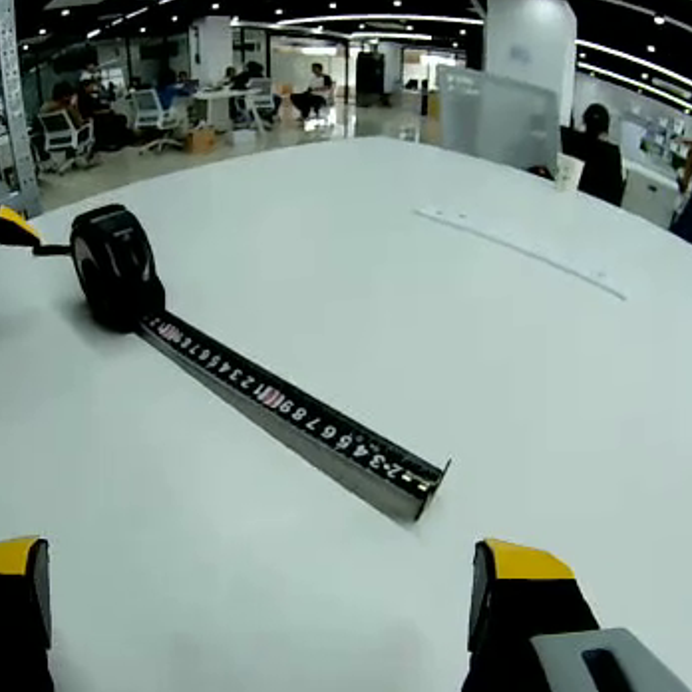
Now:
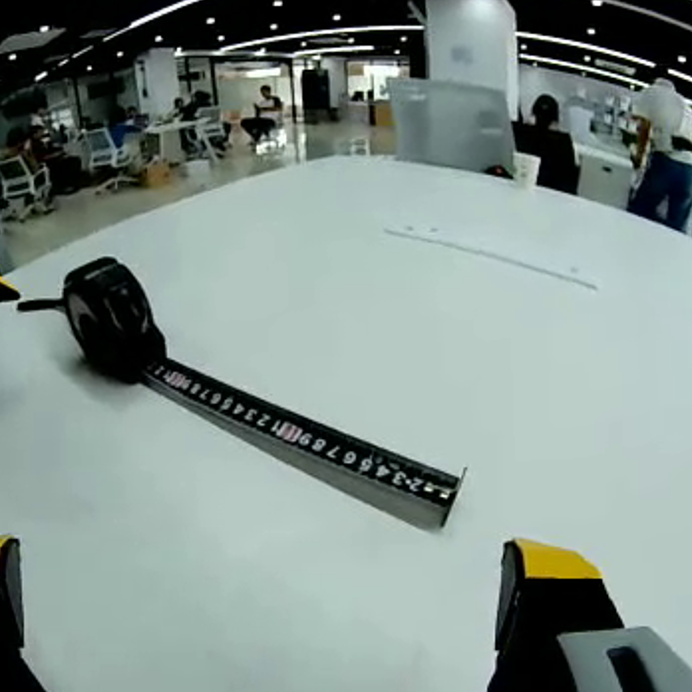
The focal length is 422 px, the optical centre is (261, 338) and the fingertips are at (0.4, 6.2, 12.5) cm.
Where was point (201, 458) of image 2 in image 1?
[180, 413]
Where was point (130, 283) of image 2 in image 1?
[134, 230]
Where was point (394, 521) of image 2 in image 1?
[366, 507]
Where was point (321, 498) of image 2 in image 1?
[295, 471]
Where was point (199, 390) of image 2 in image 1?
[190, 345]
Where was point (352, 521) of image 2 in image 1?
[325, 501]
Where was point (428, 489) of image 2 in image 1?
[406, 478]
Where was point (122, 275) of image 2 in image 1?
[128, 222]
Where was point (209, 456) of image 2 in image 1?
[188, 412]
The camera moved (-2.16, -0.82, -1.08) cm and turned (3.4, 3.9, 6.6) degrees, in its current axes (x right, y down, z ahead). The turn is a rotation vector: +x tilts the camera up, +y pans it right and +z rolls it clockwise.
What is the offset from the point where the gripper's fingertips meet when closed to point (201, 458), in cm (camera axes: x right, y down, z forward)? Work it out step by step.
In image 1: (180, 413)
Lens distortion: small
Corrected for the turn = (180, 413) rotated by (-3.4, -3.9, -6.6) degrees = (160, 451)
Shift in x = 160 − 201 = -41 px
Pixels from centre = 160 − 261 = -101 px
Depth = (focal length × move right − pixels from centre × move ahead) ÷ shift = (422 × (-2.16) − (-101) × (-1.08)) ÷ (-41) = (-911.52 − 109.08) ÷ (-41) = -1020.6 ÷ (-41) = 24.9 cm
Right of the camera ≈ -3.6 cm
Down from the camera ≈ 7.4 cm
From the fingertips = (right, down, depth) − fingertips = (-3.6, 7.4, 24.9) − (0.4, 6.2, 12.5) = (-4.0, 1.2, 12.4) cm
Between the fingers? no
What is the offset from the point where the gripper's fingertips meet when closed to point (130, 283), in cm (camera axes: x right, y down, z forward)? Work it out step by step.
In image 1: (134, 230)
Lens distortion: small
Corrected for the turn = (134, 230) rotated by (-3.4, -3.9, -6.6) degrees = (93, 271)
Shift in x = 93 − 130 = -37 px
Pixels from centre = 93 − 261 = -168 px
Depth = (focal length × move right − pixels from centre × move ahead) ÷ shift = (422 × (-2.16) − (-168) × (-1.08)) ÷ (-37) = (-911.52 − 181.44) ÷ (-37) = -1092.96 ÷ (-37) = 29.5 cm
Right of the camera ≈ -9.5 cm
Down from the camera ≈ -4.0 cm
From the fingertips = (right, down, depth) − fingertips = (-9.5, -4.0, 29.5) − (0.4, 6.2, 12.5) = (-9.9, -10.2, 17.0) cm
Between the fingers? no
